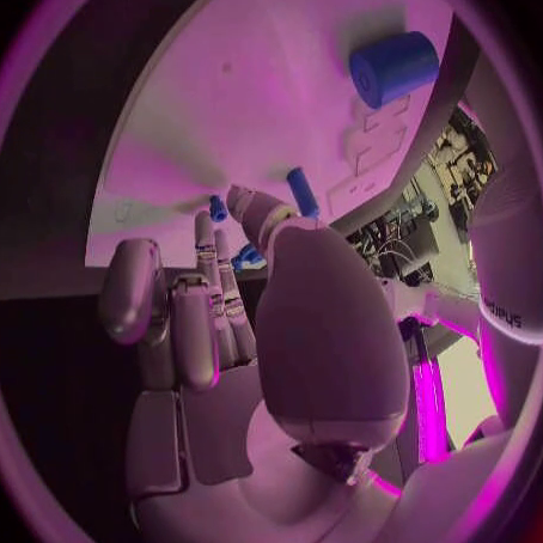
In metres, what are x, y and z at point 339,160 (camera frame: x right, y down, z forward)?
(0.079, -0.102, 0.161)

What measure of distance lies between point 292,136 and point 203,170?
73 millimetres

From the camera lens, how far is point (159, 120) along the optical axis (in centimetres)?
5.9

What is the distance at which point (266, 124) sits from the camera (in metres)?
0.094

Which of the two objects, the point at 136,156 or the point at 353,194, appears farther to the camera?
the point at 353,194

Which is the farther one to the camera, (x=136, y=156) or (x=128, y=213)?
(x=128, y=213)

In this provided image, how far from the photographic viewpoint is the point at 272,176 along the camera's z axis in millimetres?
146

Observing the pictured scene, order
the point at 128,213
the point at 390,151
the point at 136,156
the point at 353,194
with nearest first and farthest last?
the point at 136,156 → the point at 128,213 → the point at 390,151 → the point at 353,194

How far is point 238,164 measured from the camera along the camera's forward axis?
0.116m

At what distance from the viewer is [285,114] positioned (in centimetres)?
9.1

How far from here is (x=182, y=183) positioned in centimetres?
10.5

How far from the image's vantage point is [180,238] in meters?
0.161

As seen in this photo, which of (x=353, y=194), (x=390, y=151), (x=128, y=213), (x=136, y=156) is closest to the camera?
(x=136, y=156)

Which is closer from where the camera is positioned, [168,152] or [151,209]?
[168,152]

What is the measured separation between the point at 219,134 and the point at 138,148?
0.170 ft

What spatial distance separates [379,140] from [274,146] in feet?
0.381

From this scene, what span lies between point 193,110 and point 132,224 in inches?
3.79

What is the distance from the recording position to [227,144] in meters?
0.096

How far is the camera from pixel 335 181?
19.9 cm

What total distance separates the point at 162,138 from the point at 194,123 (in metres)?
0.020

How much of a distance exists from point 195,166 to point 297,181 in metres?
0.083

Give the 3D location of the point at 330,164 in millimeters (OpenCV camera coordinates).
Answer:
(68, -97, 162)

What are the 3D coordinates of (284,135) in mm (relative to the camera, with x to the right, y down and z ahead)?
(11, -84, 108)
